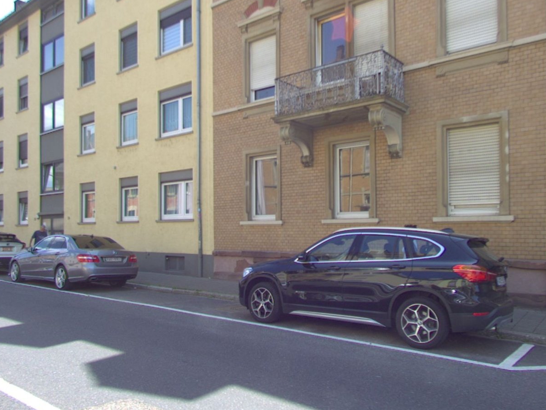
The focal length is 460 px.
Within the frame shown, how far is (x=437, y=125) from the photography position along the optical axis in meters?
9.79

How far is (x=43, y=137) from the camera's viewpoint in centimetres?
2091

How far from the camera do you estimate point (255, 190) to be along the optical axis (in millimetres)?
13116

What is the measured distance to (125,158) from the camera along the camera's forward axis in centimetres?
1679

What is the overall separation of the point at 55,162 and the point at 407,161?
53.1 ft

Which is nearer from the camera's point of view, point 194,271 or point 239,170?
point 239,170

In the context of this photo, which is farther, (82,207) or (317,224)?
(82,207)

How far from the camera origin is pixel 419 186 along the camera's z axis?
32.7ft

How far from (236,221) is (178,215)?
10.3 feet

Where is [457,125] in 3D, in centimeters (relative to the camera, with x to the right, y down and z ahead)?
(378, -159, 956)

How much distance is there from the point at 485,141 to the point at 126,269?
354 inches

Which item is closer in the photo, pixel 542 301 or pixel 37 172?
pixel 542 301

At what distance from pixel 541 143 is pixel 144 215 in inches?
477

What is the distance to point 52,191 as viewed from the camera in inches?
796

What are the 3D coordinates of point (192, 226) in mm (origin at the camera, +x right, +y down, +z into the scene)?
(-2571, 675, 14397)

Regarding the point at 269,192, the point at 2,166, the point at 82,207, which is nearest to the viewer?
the point at 269,192

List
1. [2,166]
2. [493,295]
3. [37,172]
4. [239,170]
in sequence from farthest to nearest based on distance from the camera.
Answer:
[2,166] > [37,172] > [239,170] > [493,295]

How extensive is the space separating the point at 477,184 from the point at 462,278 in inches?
164

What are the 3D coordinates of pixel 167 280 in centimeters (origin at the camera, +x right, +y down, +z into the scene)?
(-331, 229, 1416)

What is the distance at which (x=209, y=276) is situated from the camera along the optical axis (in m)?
13.8

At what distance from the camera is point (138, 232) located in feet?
52.9

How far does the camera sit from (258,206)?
13.4 m

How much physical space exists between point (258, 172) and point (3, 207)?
55.5 feet
